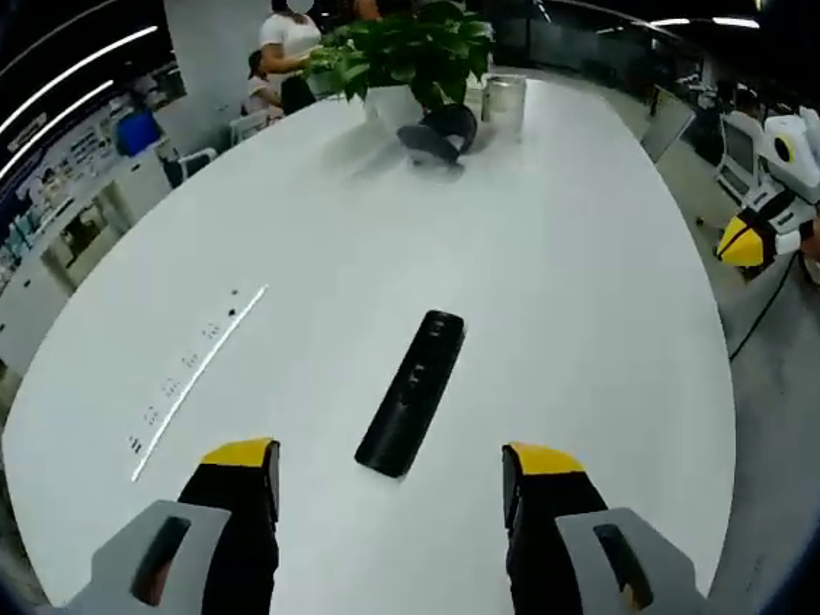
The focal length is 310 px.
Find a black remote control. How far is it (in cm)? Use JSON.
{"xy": [412, 391], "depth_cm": 23.6}
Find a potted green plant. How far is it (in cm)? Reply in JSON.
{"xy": [416, 51], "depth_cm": 41.5}
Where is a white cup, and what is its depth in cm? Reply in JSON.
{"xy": [503, 98], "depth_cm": 53.0}
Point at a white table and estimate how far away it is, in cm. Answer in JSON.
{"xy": [569, 252], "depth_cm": 32.8}
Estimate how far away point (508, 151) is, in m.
0.517
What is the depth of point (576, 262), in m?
0.317
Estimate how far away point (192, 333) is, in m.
0.317
